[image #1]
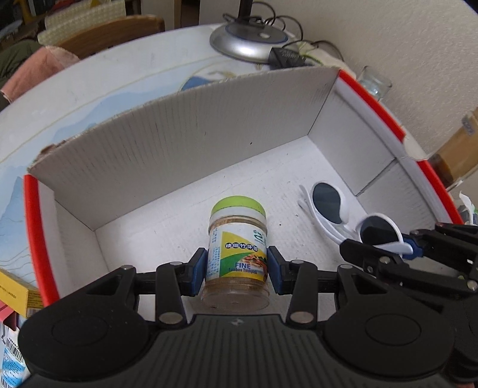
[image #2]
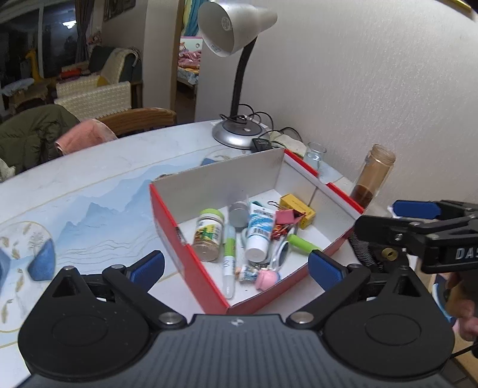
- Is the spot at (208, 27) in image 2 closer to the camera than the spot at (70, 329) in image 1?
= nope
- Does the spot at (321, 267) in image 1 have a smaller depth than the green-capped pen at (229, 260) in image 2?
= yep
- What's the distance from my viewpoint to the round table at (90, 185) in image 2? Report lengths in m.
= 0.434
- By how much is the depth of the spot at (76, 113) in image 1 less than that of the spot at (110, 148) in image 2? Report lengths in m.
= 0.297
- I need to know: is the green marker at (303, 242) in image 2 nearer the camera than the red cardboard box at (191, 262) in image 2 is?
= nope
